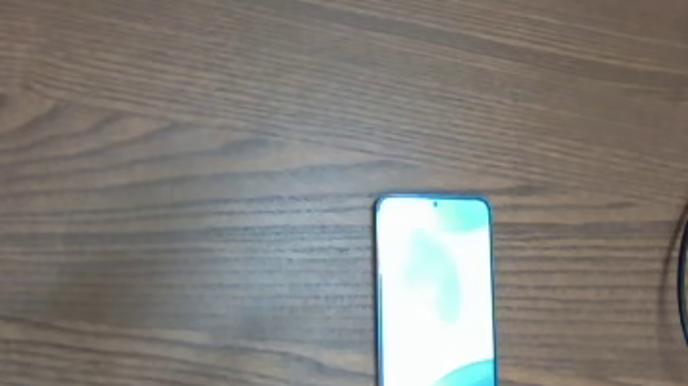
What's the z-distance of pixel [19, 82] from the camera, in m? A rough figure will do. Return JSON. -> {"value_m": 0.35}
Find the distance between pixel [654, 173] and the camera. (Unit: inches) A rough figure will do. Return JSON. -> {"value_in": 17}
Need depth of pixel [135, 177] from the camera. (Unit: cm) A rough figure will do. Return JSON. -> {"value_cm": 35}
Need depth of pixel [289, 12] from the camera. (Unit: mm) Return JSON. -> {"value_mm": 392}
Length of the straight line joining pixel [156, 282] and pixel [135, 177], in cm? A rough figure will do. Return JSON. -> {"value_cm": 6}
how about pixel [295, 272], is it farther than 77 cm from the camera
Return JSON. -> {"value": false}
